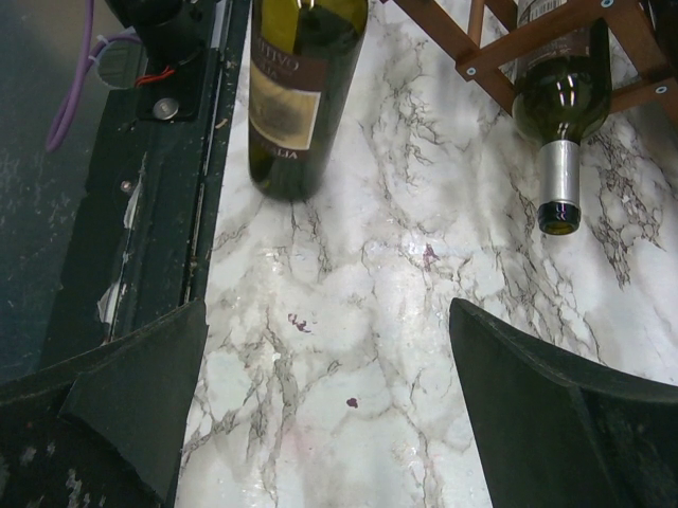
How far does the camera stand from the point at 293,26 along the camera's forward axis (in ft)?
0.787

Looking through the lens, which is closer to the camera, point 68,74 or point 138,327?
point 138,327

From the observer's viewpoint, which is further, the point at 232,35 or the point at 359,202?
the point at 232,35

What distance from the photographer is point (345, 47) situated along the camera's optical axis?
0.838ft

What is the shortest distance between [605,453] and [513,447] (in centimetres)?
3.6

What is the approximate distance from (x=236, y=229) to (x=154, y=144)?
0.148 metres

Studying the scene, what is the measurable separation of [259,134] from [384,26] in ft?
0.905

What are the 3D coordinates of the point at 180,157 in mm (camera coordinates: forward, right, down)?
(449, -176, -109)

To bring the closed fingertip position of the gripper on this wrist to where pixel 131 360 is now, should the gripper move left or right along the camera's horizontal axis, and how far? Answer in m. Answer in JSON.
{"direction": "left", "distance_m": 0.044}

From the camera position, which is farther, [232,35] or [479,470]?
[232,35]

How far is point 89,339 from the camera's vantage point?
379 mm

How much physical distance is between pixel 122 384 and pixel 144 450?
22 millimetres

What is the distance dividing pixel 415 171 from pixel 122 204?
30.5cm

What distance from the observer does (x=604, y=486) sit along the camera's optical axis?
6.3 cm

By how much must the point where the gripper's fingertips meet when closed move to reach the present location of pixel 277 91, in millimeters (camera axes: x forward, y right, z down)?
(131, -38, -131)

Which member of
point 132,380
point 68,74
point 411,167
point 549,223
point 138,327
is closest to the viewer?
point 132,380

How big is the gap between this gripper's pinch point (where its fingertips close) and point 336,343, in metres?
0.222

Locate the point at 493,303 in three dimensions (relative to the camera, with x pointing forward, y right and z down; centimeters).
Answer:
(36.7, 13.4, 4.1)

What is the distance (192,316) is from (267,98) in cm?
20.1

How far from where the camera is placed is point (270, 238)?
406 mm

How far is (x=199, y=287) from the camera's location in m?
0.394

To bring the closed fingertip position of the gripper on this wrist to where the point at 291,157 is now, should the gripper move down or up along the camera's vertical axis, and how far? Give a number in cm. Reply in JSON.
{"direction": "up", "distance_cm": 10.1}

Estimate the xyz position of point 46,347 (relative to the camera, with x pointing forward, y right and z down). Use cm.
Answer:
(37.9, -27.3, 8.4)

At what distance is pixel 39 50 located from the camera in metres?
0.521

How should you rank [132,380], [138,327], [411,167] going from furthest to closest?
[411,167], [138,327], [132,380]

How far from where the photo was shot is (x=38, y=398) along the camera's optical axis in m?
0.071

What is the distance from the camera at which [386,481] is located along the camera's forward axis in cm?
32.2
